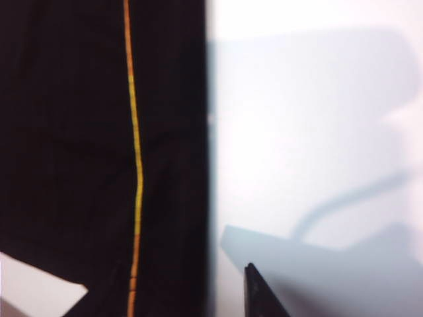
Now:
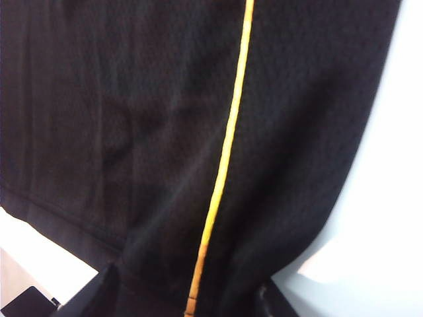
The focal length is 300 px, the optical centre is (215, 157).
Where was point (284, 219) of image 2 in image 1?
[185, 202]
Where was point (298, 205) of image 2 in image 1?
[192, 191]
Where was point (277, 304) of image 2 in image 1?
on the gripper
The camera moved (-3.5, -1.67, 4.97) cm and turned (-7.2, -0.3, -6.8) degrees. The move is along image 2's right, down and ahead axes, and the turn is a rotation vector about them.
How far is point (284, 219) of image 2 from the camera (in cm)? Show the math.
Same point in image 1: (185, 202)
Lens distortion: small
Without the rotation = (185, 202) rotated by (7.2, 0.3, 6.8) degrees = (184, 160)
Shift in x = 184 - 284 = -100 px
Pixels from centre = 184 - 215 = -31 px
Depth = (focal length · move right - pixels from centre · move ahead) / shift = (300 · (-3.5) - (-31) · 4.97) / (-100) = (-1050 - (-154.07)) / (-100) = -895.93 / (-100) = 9.0 cm
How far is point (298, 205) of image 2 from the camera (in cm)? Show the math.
Same point in image 1: (192, 191)
Lens distortion: small
Without the rotation = (192, 191) rotated by (7.2, 0.3, 6.8) degrees = (192, 150)
Shift in x = 192 - 298 = -106 px
Pixels from centre = 192 - 215 = -23 px
Depth = (focal length · move right - pixels from centre · move ahead) / shift = (300 · (-3.5) - (-23) · 4.97) / (-106) = (-1050 - (-114.31)) / (-106) = -935.69 / (-106) = 8.8 cm
